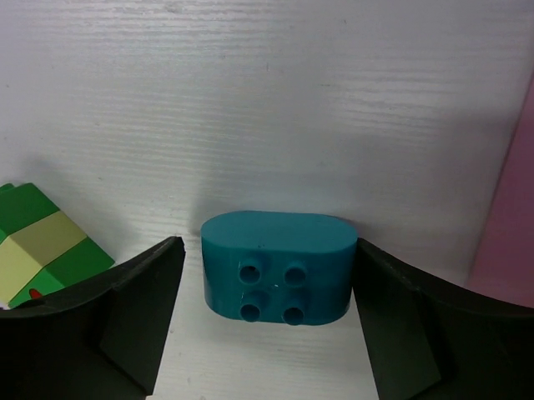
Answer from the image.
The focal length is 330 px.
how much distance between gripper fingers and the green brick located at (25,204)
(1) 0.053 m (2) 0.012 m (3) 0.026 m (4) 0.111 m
4
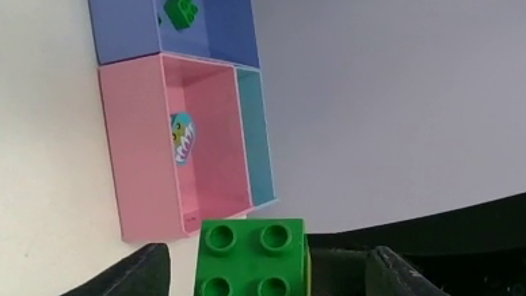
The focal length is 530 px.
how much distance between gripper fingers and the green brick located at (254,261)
0.007 m
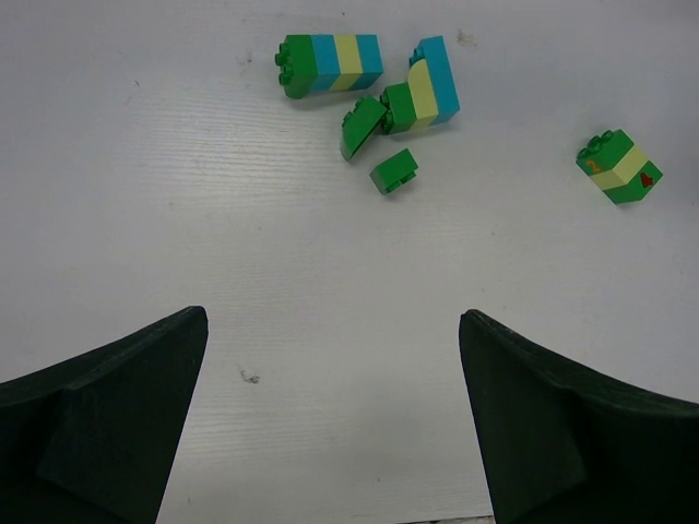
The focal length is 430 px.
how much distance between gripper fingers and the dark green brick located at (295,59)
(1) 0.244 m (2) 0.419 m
1
